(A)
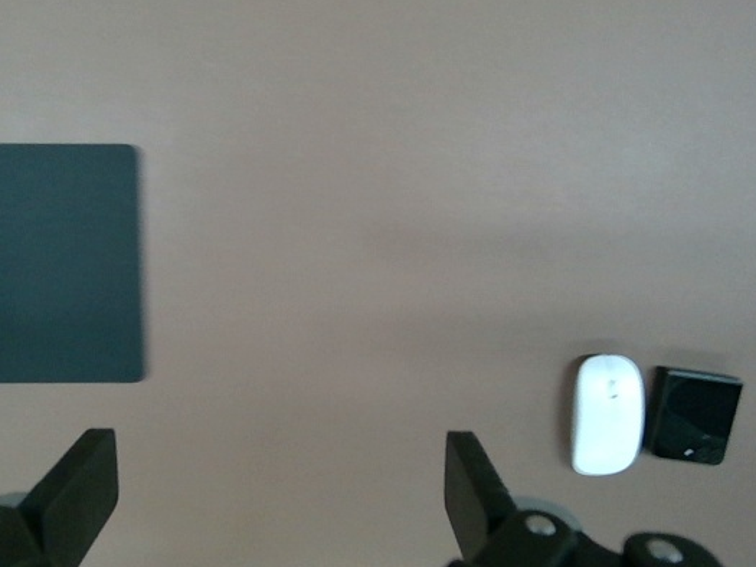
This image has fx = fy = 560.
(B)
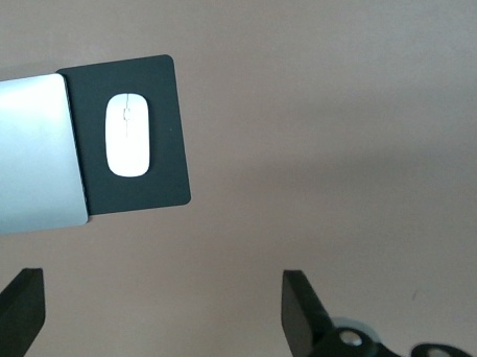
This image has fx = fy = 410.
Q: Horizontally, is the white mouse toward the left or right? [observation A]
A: right
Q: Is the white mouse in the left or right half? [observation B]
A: left
